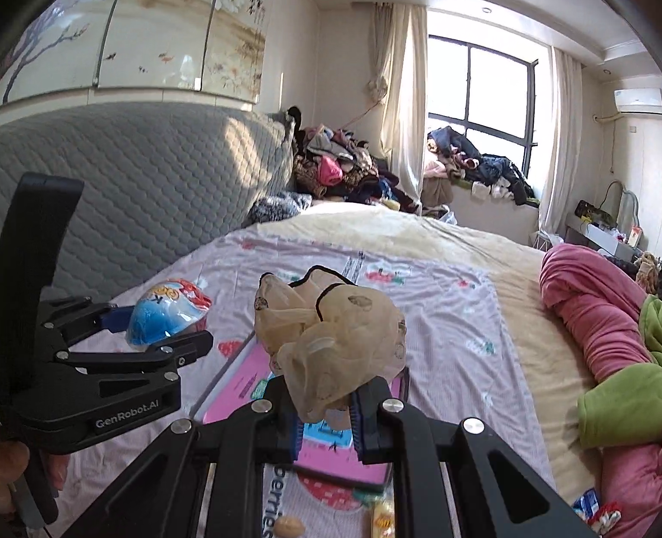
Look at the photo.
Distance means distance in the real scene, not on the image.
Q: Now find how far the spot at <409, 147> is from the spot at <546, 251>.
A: 1.69 metres
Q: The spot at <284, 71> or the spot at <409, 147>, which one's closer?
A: the spot at <284, 71>
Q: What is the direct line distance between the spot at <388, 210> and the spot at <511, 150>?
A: 2.43 metres
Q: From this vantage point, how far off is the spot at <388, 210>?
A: 1.60 metres
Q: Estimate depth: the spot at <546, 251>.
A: 1.99 metres
